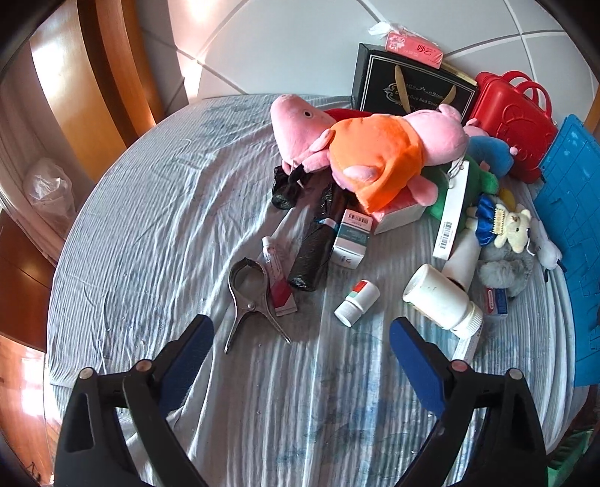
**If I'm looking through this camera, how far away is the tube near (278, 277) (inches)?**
Roughly 10.5 inches.

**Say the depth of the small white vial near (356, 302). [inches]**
About 9.4 inches.

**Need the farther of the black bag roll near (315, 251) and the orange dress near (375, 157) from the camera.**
The black bag roll is the more distant one.

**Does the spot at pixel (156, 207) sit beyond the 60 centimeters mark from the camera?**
No.

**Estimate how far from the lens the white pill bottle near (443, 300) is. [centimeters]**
That's 21.5 centimeters.

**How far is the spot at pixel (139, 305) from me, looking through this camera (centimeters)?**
The camera is 25.3 centimeters from the spot at pixel (139, 305).

